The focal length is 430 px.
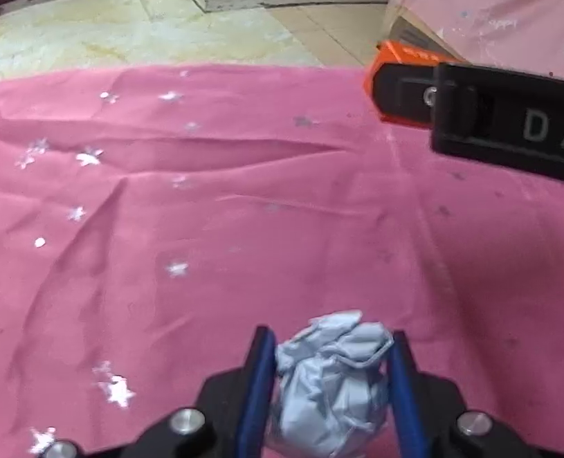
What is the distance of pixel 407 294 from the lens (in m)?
0.175

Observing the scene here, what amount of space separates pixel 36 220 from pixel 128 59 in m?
1.682

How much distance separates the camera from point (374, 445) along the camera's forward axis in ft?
0.432

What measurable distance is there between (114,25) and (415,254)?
207.6 cm

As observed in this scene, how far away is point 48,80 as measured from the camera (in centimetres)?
23.5

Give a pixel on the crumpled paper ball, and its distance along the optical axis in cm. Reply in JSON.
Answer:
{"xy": [331, 400], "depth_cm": 10.0}

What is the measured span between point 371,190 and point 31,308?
0.548 ft

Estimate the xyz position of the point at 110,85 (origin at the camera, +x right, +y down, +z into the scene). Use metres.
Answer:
(-0.107, -0.088, 0.237)

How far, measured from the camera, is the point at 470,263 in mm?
190

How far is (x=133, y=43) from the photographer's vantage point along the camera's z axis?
1692 mm

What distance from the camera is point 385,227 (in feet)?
0.645

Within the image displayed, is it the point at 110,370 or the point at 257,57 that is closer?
the point at 110,370

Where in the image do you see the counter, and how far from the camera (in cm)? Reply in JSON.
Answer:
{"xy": [115, 249], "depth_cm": 17.0}

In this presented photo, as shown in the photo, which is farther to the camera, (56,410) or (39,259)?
(39,259)

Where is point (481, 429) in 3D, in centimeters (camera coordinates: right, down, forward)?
(3.8, 3.9, 6.9)

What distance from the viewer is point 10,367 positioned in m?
0.131

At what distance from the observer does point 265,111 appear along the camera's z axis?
0.782 ft

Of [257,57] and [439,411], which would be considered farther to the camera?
[257,57]
